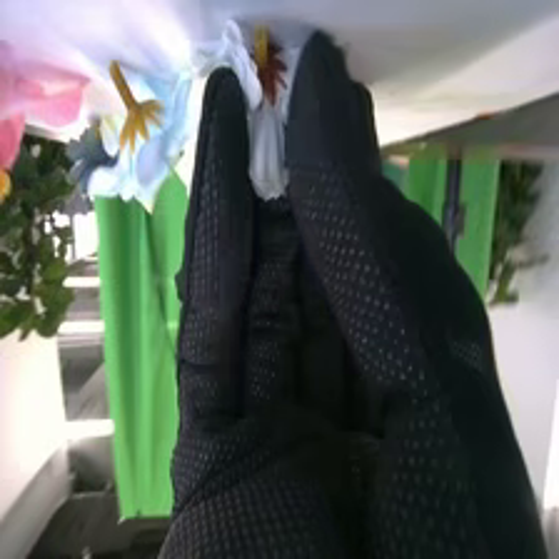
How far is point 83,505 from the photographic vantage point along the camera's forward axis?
2615 millimetres

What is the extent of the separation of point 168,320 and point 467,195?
1384 millimetres

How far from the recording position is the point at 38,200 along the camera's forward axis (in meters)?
2.119

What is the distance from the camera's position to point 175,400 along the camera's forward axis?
52.80 inches

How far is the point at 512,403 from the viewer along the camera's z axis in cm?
269.2

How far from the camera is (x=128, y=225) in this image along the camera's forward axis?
49.14 inches

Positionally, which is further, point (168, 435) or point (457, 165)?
point (168, 435)

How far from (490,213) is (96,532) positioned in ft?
10.124

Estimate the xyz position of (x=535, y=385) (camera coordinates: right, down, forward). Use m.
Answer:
(2.295, 0.550, 2.534)

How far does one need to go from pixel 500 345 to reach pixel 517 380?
21.8cm

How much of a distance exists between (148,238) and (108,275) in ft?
0.631

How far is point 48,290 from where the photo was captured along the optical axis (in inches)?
81.59

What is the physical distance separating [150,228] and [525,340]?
10.324 feet

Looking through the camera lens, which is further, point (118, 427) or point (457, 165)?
point (118, 427)

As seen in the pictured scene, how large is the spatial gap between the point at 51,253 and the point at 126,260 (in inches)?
51.49

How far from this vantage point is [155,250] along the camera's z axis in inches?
49.85

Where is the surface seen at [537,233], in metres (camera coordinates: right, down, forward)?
(2.200, -0.215, 2.405)

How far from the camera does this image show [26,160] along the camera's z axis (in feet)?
6.826

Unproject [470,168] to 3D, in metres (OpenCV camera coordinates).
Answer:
(0.822, -0.269, 1.222)

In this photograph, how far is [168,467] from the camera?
1373 millimetres
